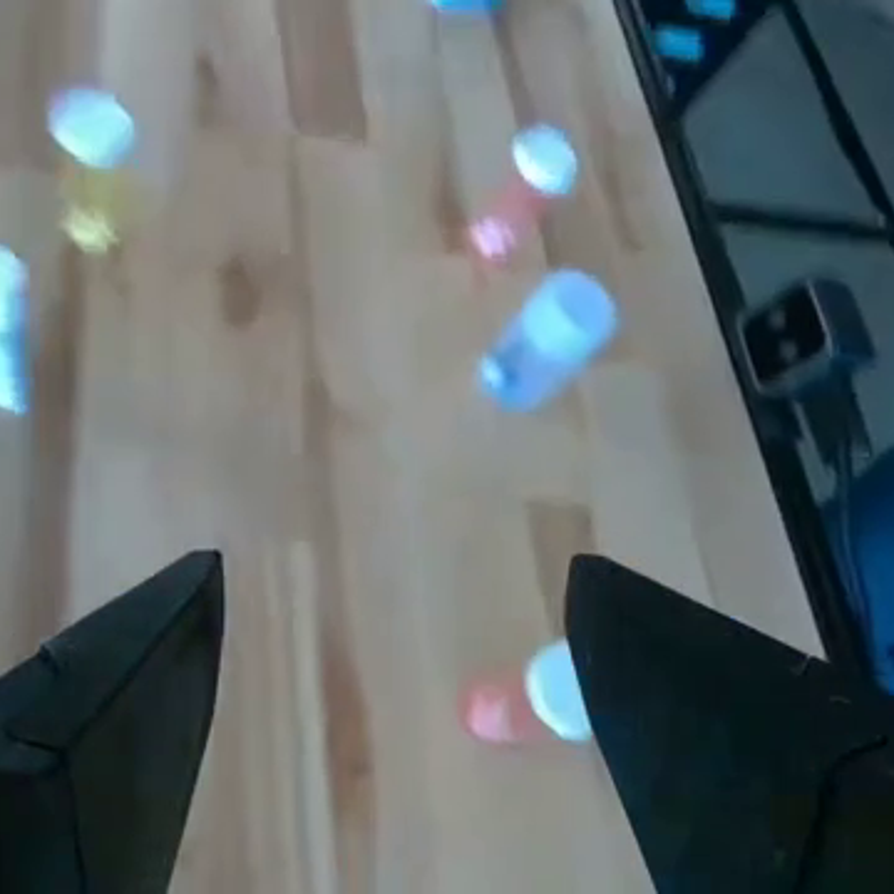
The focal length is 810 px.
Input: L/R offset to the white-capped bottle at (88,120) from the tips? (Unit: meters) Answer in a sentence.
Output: The horizontal offset in the image from the tool tip to the white-capped bottle at (88,120) is 0.10 meters to the left.
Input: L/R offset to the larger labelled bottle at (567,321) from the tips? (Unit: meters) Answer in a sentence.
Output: The horizontal offset in the image from the tool tip to the larger labelled bottle at (567,321) is 0.08 meters to the right.
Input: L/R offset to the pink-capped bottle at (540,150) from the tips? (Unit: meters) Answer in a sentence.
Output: The horizontal offset in the image from the tool tip to the pink-capped bottle at (540,150) is 0.07 meters to the right.
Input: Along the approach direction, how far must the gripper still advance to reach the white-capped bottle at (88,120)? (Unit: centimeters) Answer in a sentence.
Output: To be level with the white-capped bottle at (88,120), the gripper must still advance 21 centimeters.
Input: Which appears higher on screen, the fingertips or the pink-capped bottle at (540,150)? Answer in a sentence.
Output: The pink-capped bottle at (540,150) is higher in the picture.
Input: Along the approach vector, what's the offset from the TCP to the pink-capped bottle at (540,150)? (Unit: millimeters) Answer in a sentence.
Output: The forward offset of the pink-capped bottle at (540,150) from the gripper's fingertips along the gripper's pointing direction is 267 millimeters.
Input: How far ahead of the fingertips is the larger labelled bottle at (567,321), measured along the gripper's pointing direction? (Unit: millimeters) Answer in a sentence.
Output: The forward offset of the larger labelled bottle at (567,321) from the gripper's fingertips along the gripper's pointing direction is 208 millimeters.
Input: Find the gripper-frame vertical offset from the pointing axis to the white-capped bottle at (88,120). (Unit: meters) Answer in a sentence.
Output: The TCP, moving up or down in the gripper's frame to center on the white-capped bottle at (88,120), needs to go 0.07 meters up.
